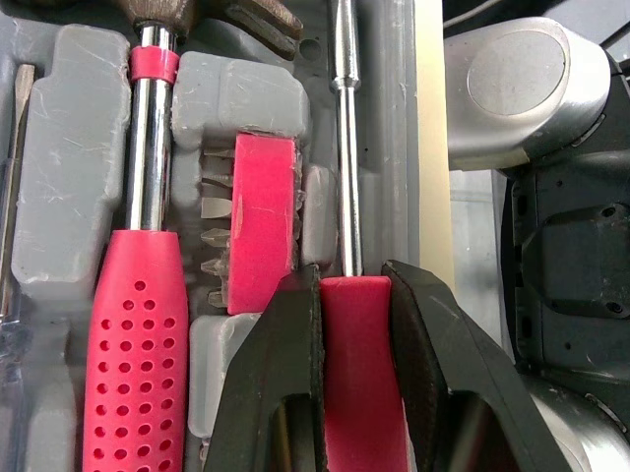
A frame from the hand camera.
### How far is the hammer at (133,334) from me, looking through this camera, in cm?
9.3

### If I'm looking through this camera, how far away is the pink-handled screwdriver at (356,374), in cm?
8.5

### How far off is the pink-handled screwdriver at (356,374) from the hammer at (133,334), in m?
0.054

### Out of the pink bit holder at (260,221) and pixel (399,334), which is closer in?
pixel (399,334)

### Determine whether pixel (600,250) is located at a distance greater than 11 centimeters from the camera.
yes

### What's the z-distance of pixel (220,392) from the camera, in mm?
97

